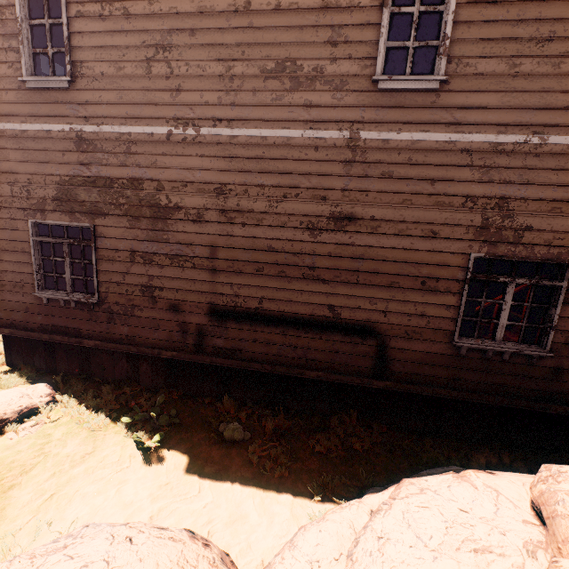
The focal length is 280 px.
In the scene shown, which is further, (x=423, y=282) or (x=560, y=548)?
(x=423, y=282)

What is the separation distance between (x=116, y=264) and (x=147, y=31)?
3.93 meters

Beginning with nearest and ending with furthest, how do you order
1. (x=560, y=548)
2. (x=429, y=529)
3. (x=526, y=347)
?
1. (x=560, y=548)
2. (x=429, y=529)
3. (x=526, y=347)

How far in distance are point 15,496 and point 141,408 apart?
6.42 ft

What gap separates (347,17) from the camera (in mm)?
4121

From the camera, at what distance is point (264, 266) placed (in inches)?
198

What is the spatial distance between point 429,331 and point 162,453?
15.5 ft

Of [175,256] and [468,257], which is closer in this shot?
[468,257]

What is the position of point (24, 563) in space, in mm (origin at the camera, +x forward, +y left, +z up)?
(2400, 2194, -2352)

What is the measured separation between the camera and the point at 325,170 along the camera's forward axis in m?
4.56

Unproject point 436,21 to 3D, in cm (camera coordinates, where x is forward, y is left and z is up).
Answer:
(729, -391, 673)

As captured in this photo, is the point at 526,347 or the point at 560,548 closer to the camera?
the point at 560,548

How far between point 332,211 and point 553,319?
3.82 metres

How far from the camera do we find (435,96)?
414 centimetres

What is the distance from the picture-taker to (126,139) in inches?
195

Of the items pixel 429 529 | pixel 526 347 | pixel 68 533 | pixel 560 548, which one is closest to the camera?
pixel 560 548

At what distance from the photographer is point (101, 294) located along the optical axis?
5645mm

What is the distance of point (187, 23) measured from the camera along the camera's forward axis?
176 inches

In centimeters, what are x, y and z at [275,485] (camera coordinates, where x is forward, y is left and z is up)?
(399, 13, -282)

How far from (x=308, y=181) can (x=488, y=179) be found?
2669 mm

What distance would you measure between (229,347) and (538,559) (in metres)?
4.50

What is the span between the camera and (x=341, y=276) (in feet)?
15.9

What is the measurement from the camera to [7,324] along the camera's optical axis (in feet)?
20.2
